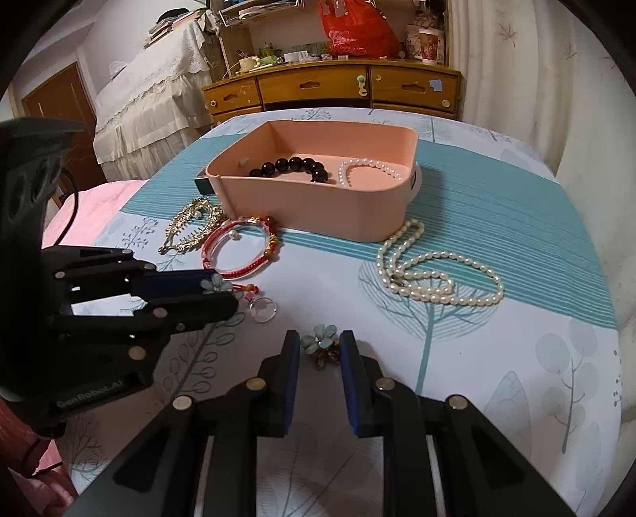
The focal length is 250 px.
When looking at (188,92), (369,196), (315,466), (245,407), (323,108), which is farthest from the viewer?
(188,92)

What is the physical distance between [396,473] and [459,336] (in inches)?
4.03

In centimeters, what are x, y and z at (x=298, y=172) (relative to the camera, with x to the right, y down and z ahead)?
(-2.2, -10.7, 24.1)

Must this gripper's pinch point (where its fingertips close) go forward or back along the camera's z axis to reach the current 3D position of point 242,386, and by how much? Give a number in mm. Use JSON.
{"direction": "back", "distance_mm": 54}

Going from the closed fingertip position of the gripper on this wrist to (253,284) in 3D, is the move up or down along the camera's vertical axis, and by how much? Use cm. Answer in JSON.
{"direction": "up", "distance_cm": 2.9}

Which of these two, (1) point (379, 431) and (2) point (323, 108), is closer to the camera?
(1) point (379, 431)

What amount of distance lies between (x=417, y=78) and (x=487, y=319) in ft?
3.018

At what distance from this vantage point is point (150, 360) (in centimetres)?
7.6

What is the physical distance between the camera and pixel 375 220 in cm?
15.4

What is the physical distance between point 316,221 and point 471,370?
0.141 meters

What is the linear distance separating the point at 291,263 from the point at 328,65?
0.947 m

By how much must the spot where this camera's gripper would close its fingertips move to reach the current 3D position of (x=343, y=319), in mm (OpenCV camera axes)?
(13, -10, 10)

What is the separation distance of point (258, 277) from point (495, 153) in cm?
35.1

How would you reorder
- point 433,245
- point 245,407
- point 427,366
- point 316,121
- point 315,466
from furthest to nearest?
point 316,121, point 433,245, point 427,366, point 315,466, point 245,407

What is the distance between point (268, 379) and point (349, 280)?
0.088 m

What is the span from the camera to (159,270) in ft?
0.613

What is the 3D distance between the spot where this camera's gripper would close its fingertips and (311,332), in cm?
1.0

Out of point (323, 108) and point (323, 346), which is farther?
point (323, 108)

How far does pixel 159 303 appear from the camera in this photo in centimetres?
10.0

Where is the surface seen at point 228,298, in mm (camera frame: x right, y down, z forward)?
(-51, 14, 129)

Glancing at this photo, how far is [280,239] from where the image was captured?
0.609ft

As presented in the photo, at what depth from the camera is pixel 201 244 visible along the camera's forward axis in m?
0.197

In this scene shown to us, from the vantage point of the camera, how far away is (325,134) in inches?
9.29

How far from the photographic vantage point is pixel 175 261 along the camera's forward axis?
19.0cm

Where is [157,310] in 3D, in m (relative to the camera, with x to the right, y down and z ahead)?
(-0.076, 0.017, 0.095)

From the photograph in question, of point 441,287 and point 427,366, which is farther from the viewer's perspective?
point 441,287

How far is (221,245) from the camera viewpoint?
192mm
